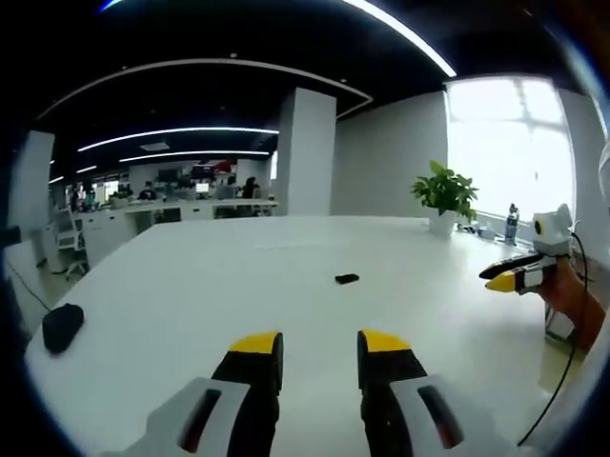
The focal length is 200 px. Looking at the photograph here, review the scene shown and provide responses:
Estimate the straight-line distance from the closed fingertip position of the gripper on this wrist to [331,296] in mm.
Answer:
172

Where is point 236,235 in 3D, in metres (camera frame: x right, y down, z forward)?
(-0.251, -0.012, 0.628)

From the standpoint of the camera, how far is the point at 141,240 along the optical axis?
498mm

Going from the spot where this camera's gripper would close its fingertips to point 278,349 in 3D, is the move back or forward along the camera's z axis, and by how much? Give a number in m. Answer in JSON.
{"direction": "back", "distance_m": 0.033}

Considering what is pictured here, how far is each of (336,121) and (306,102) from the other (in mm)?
1508

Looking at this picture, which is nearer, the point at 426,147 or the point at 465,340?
the point at 465,340

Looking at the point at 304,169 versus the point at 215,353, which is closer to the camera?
the point at 215,353

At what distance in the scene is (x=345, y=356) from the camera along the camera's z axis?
0.171 metres

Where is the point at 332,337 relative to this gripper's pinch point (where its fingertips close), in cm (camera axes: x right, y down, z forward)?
(2.3, 5.6, 7.6)

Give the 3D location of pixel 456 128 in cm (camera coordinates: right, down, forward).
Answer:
(181.4, -141.8, 179.9)

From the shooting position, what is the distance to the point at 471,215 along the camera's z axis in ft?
2.542

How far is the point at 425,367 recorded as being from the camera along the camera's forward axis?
0.145 metres

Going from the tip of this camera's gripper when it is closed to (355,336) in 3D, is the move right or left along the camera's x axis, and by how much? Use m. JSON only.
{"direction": "right", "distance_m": 0.049}

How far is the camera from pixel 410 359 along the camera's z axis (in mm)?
71

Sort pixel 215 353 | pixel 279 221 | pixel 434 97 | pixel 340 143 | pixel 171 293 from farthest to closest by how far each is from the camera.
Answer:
pixel 340 143 > pixel 434 97 > pixel 279 221 > pixel 171 293 > pixel 215 353

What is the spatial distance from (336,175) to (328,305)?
400.0cm

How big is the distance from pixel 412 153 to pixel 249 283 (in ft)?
9.402

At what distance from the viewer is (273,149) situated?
5412mm

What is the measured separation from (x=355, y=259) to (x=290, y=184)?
2.474 meters

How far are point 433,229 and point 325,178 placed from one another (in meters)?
2.271

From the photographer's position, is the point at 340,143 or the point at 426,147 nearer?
the point at 426,147

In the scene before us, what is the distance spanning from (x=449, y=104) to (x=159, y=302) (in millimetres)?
3174

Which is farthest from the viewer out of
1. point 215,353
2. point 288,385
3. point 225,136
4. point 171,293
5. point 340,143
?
point 225,136

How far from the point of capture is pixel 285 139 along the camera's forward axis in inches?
109.25

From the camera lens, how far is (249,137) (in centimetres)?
504.9

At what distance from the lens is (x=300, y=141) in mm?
2619

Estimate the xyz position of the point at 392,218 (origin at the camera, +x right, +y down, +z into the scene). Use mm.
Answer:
(548, -145, 1331)
